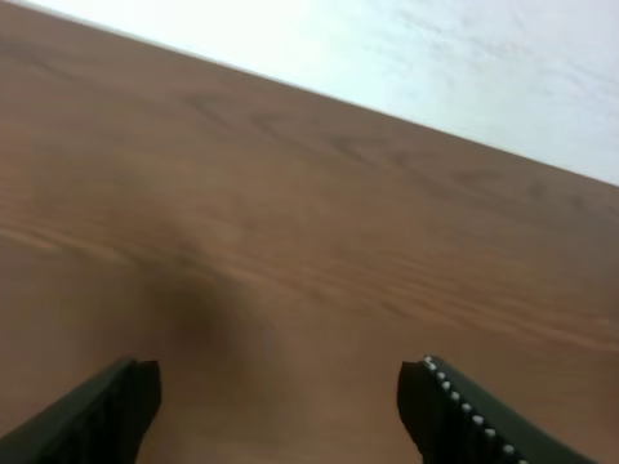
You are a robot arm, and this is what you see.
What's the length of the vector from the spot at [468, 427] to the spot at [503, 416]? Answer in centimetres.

0.7

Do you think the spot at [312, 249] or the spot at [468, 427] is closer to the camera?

spot at [468, 427]

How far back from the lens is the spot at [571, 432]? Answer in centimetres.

42.2

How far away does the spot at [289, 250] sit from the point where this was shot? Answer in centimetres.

43.0

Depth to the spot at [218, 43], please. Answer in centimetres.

56.2

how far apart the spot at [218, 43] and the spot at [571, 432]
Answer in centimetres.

60.7

